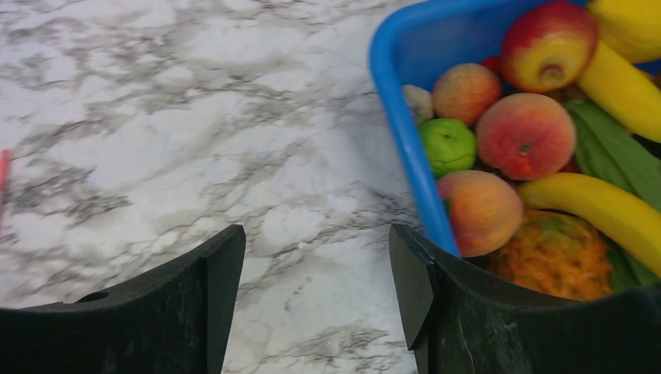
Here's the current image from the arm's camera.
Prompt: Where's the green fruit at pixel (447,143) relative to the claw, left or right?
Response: Right.

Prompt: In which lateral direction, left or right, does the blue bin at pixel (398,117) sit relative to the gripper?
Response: Right.

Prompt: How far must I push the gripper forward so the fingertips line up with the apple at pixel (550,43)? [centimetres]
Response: Approximately 17.2 cm.

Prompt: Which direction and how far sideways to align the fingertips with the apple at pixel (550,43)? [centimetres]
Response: 18.0 cm right.

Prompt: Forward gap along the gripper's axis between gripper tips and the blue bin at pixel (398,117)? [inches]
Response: Approximately 4.6 in.

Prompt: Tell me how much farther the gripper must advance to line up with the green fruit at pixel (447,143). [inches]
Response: Approximately 5.7 in.

